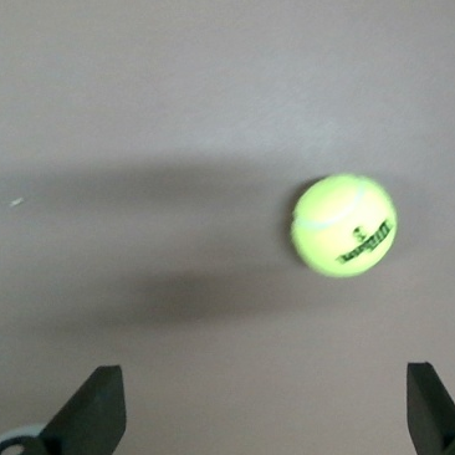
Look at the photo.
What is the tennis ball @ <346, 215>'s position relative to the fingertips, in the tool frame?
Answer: 43 mm right, 32 mm up, 146 mm forward.
